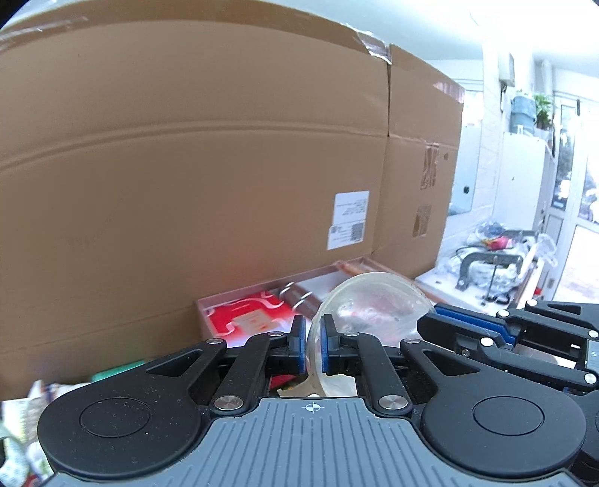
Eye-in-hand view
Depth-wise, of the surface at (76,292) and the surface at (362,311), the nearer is the surface at (362,311).
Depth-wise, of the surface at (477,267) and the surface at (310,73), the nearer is the surface at (310,73).
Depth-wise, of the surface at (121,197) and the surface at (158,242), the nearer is the surface at (121,197).
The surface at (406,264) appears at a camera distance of 63 cm.
